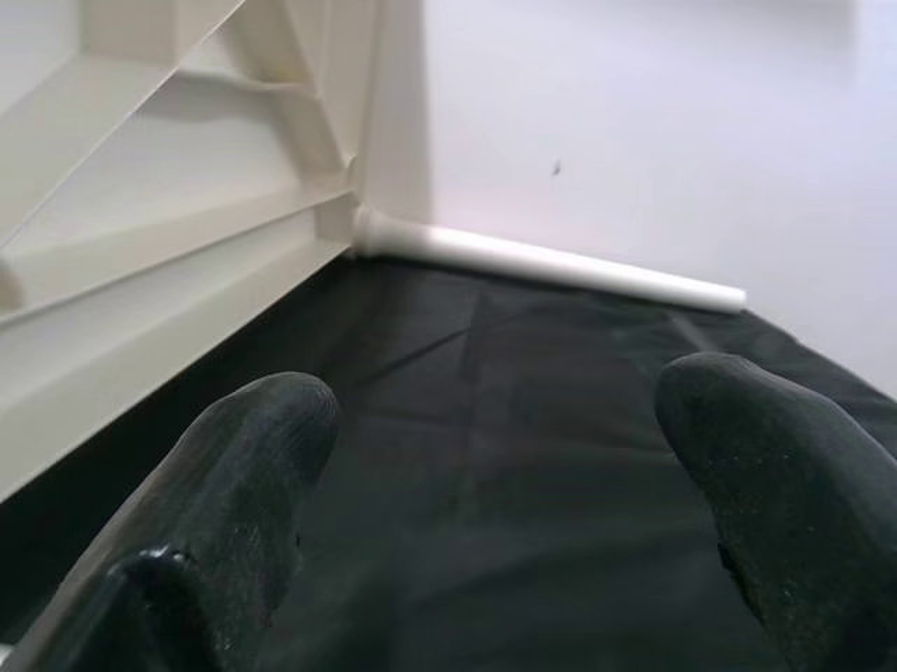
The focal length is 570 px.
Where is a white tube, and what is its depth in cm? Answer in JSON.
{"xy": [381, 234], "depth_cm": 54.0}
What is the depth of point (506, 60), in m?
0.519
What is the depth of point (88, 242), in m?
0.222
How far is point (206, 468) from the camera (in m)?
0.066
